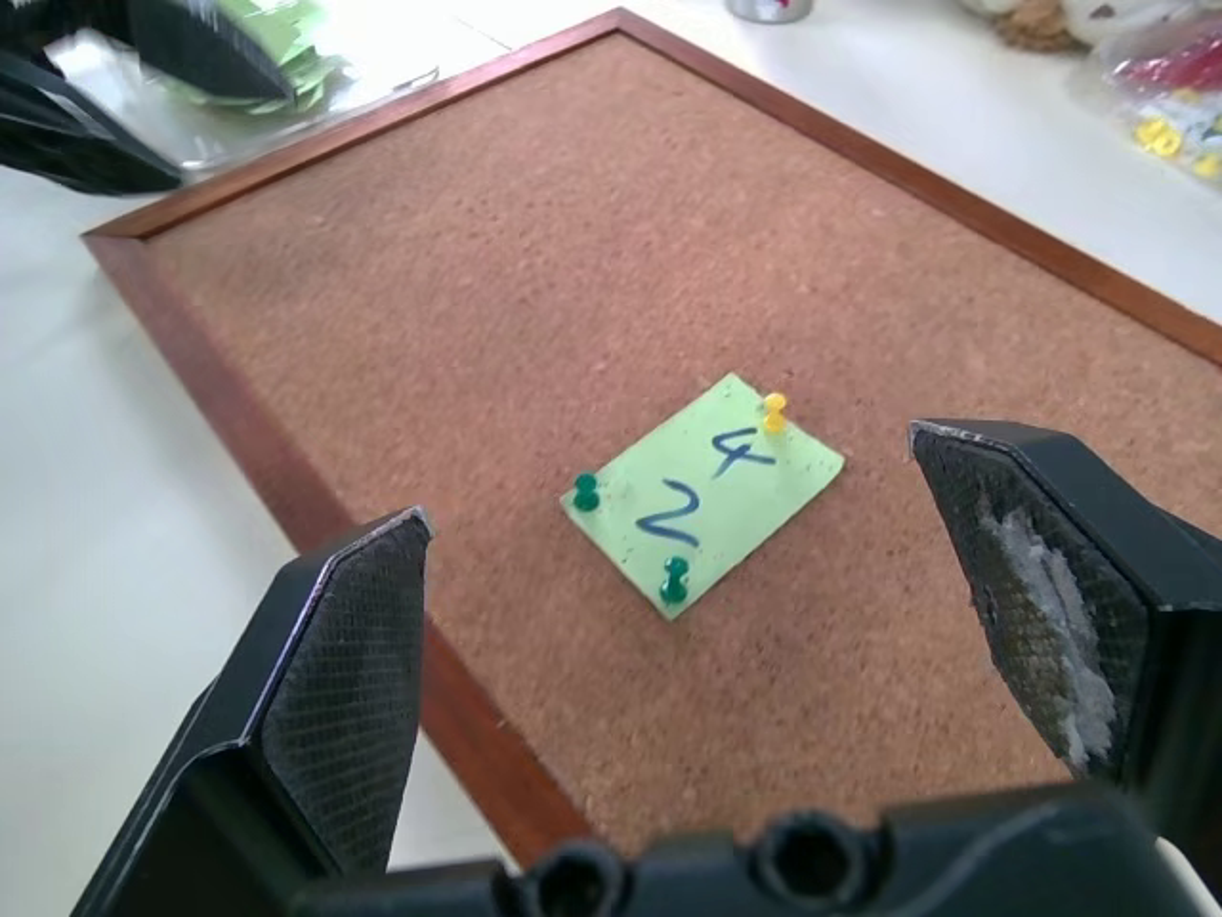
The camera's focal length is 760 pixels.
How wide is the green note, so I know how far to open the claw (millimetres)?
Something like 52 mm.
Report the depth value at the green note. Answer in millimetres.
The green note sits about 242 mm away.
